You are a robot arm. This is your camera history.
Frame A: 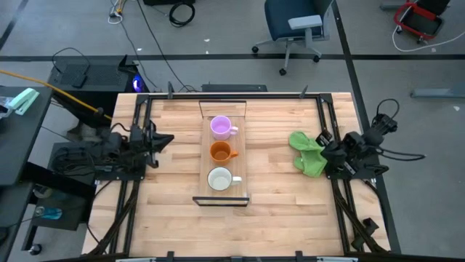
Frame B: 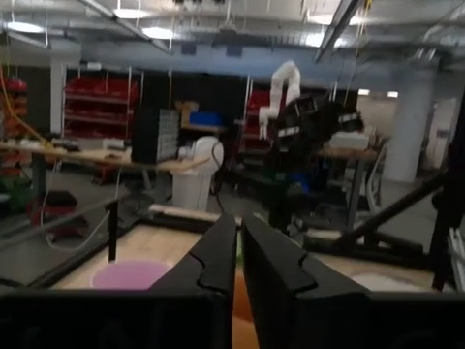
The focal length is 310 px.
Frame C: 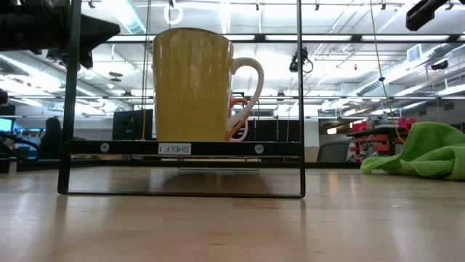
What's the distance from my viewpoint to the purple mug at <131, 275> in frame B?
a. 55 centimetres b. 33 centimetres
b.

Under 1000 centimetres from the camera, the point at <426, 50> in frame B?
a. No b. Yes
b.

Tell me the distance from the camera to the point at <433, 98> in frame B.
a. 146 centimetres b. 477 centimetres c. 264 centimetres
b.

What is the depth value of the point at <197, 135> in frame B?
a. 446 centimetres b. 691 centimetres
a.

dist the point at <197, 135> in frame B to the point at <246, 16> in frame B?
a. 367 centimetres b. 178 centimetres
b.

